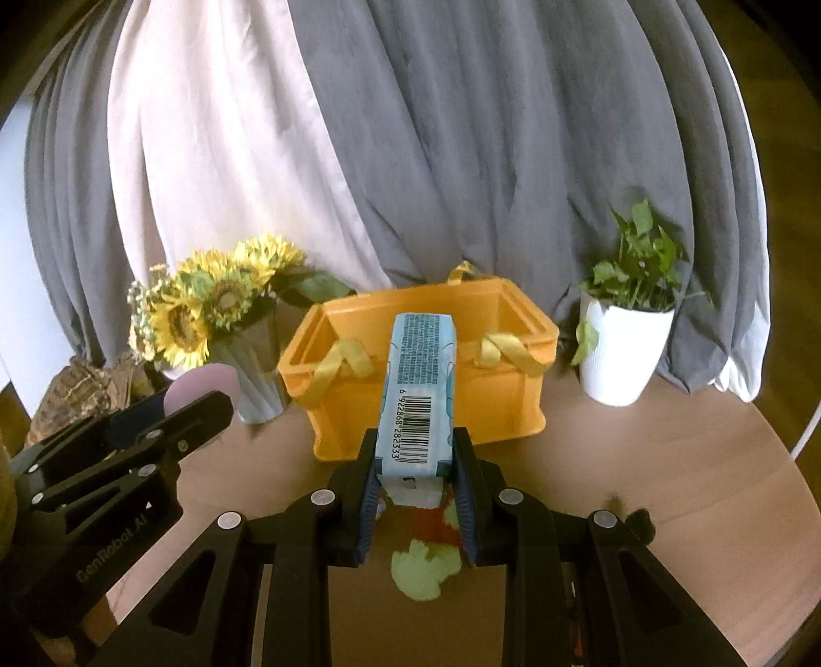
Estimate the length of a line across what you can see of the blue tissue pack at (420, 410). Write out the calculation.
Actual span: about 2.4 cm
Opposite edges: (380, 409), (453, 412)
Span in pixels = sqrt((453 - 380)^2 + (412 - 409)^2) = 73 px
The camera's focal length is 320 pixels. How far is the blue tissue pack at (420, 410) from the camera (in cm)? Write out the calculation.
Depth = focal length * actual span / span in pixels = 320 * 2.4 / 73 = 10.5 cm
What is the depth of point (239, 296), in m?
0.304
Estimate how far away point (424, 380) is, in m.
0.107
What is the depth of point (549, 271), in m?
0.422
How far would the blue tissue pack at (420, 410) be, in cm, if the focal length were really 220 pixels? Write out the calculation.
Depth = focal length * actual span / span in pixels = 220 * 2.4 / 73 = 7.2 cm
